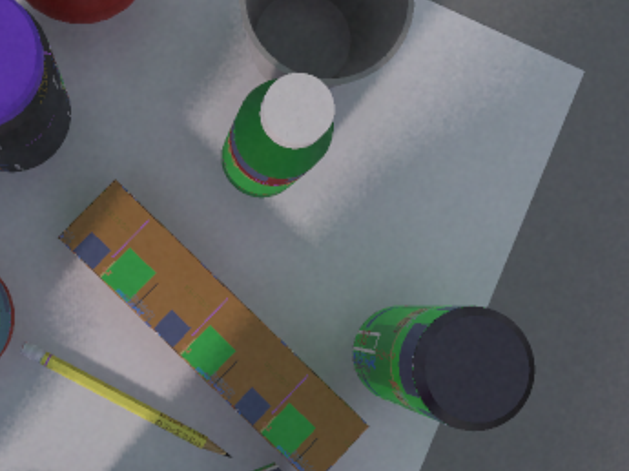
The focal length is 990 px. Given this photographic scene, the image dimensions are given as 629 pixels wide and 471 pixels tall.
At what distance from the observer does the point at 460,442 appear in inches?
22.17

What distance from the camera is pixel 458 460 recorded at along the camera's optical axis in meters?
0.562

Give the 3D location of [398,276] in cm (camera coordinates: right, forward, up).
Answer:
(4.6, 56.3, -2.3)

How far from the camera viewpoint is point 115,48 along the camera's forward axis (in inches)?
21.49

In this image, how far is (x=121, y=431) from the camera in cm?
53.2

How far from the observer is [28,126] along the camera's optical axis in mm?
435

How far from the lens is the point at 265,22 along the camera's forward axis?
0.557 m

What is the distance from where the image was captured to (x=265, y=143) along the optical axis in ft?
1.437

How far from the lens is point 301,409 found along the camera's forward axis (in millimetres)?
511

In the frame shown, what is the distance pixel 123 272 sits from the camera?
19.70 inches
